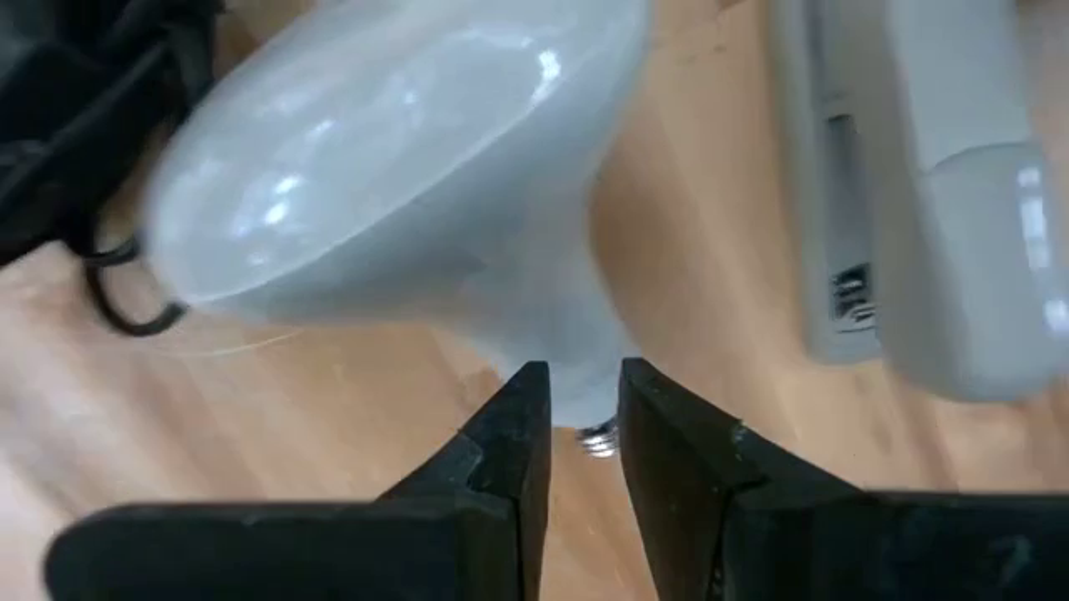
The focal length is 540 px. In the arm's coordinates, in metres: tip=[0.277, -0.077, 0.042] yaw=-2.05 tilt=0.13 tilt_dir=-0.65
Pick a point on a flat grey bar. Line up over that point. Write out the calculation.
Flat grey bar: pixel (936, 199)
Spot straight below the gripper: (572, 340)
Error right in the image ≈ 0.073 m
Error up in the image ≈ 0.038 m
Image right, in the arm's axes = (cos(yaw), sin(yaw)) = (cos(-2.05), sin(-2.05)) = (-0.461, -0.887)
Image up, in the arm's axes = (-sin(yaw), cos(yaw)) = (0.887, -0.461)
Move = error right × image right + error up × image up = 0.073 × (-0.461, -0.887) + 0.038 × (0.887, -0.461) = (0.000, -0.082) m
New position = tip + move = (0.277, -0.077) + (0.000, -0.082) = (0.277, -0.159) m
Distance to move = √(0.000² + (-0.082)²) = 0.082 m
Lined up to begin with (within 0.02 m)? 0.082 ≥ 0.02, so no
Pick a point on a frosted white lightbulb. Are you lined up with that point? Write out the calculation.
Frosted white lightbulb: pixel (385, 167)
Spot straight below the gripper: (572, 340)
Error right in the image ≈ -0.036 m
Error up in the image ≈ 0.043 m
Image right, in the arm's axes = (cos(yaw), sin(yaw)) = (cos(-2.05), sin(-2.05)) = (-0.461, -0.887)
Image up, in the arm's axes = (-sin(yaw), cos(yaw)) = (0.887, -0.461)
Move = error right × image right + error up × image up = -0.036 × (-0.461, -0.887) + 0.043 × (0.887, -0.461) = (0.055, 0.012) m
New position = tip + move = (0.277, -0.077) + (0.055, 0.012) = (0.332, -0.065) m
Distance to move = √(0.055² + 0.012²) = 0.056 m
Lined up (within 0.02 m)? 0.056 ≥ 0.02, so no
